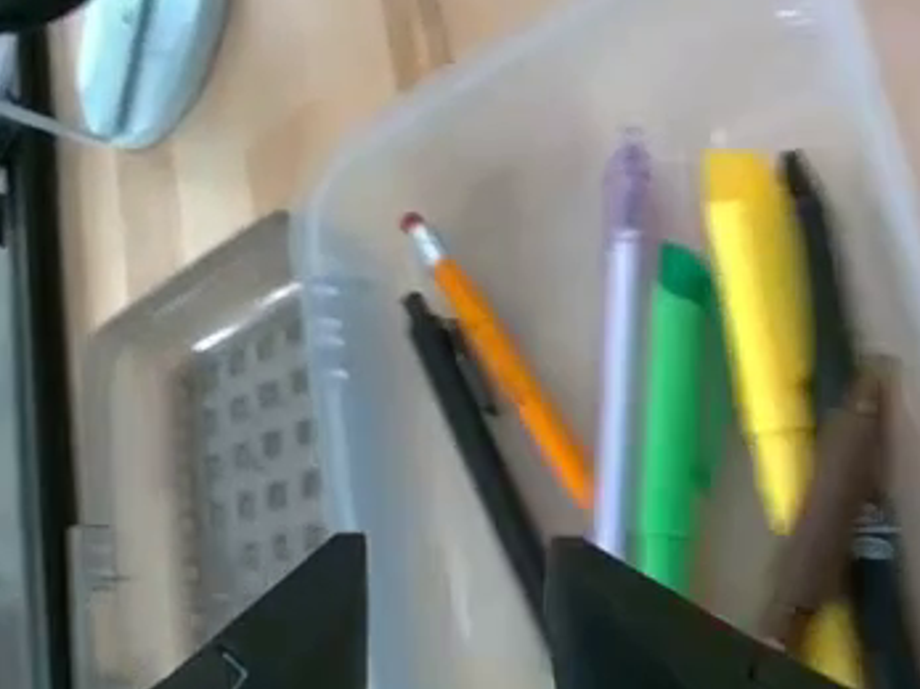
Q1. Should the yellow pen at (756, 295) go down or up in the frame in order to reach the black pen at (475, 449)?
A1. down

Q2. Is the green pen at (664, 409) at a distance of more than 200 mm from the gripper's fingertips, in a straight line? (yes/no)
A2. no

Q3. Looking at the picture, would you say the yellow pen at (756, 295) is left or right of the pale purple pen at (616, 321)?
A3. right

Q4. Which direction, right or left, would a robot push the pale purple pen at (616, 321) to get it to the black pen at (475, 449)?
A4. left

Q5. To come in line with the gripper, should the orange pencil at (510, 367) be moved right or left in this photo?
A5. left

